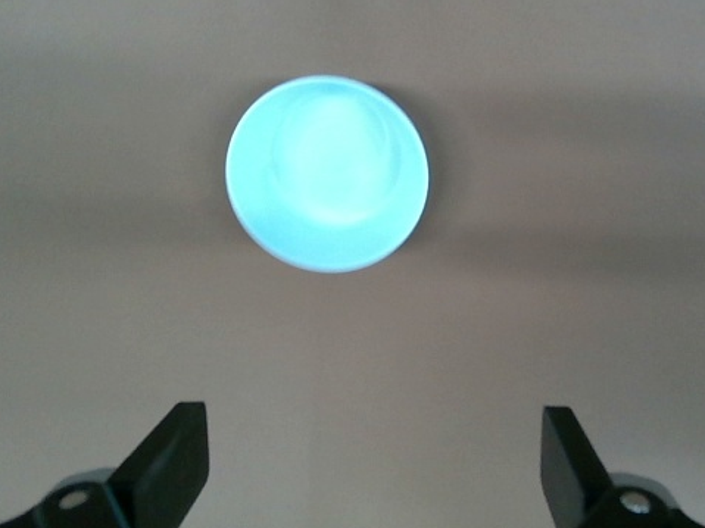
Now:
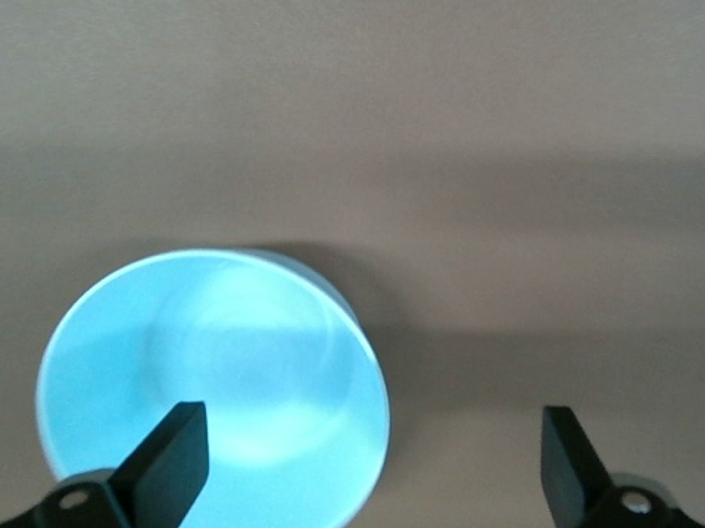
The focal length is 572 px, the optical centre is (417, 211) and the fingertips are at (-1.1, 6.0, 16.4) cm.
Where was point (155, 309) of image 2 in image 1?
[280, 122]
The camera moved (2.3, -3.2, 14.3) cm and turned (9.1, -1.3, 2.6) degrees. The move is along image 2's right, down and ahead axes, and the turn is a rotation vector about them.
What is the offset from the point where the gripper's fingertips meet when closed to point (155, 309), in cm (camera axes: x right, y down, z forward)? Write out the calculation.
Same point in image 1: (280, 122)
Lens distortion: small
Without the rotation = (280, 122) rotated by (-9.1, 1.3, -2.6) degrees = (293, 220)
Disparity in x = 293 − 155 = 138 px
Pixels from centre = 293 − 417 = -124 px
Depth = (focal length × move right − pixels from centre × move ahead) ÷ disparity = (572 × 2.3 − (-124) × 14.3) ÷ 138 = (1315.6 − (-1773.2)) ÷ 138 = 3088.8 ÷ 138 = 22.4 cm
Right of the camera ≈ -10.4 cm
Down from the camera ≈ 3.9 cm
Offset = (right, down, depth) − fingertips = (-10.4, 3.9, 22.4) − (-1.1, 6.0, 16.4) = (-9.3, -2.1, 6.0) cm
Would closing now pinch that exact spot? no
